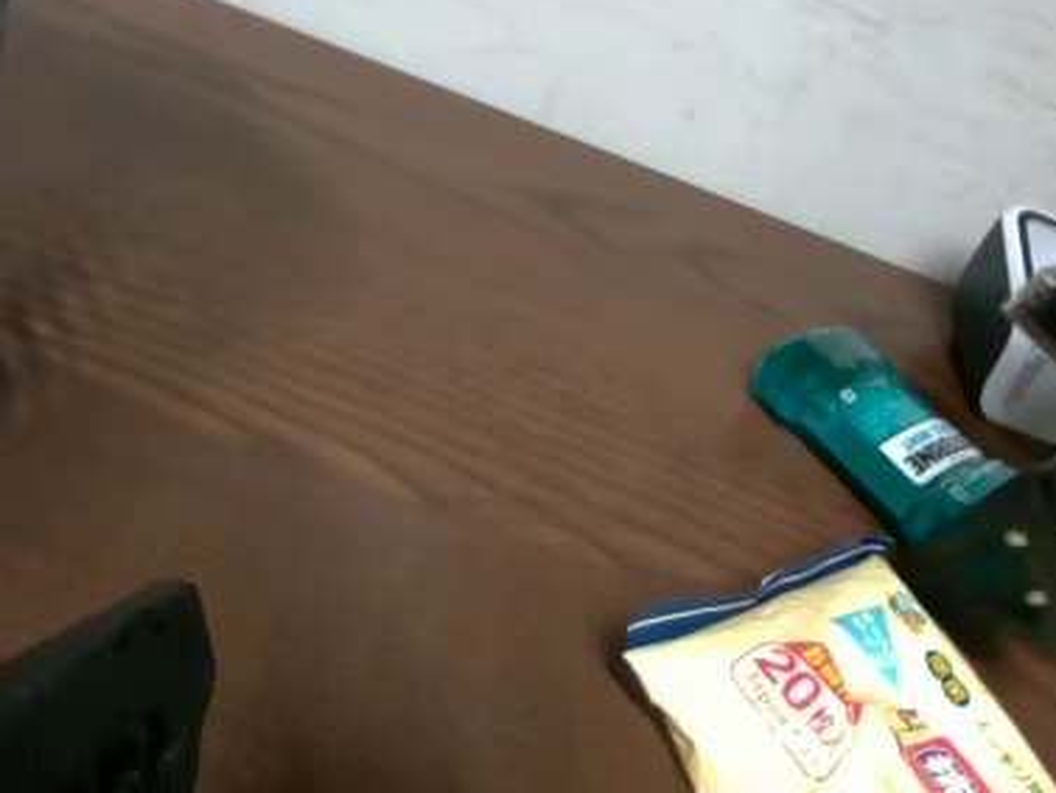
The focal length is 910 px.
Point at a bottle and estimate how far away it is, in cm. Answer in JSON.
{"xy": [830, 390], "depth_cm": 42.0}
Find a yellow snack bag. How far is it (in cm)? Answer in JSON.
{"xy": [836, 718], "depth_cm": 25.6}
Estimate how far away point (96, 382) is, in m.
0.304
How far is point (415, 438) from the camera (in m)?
0.339
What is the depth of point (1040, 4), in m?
0.545
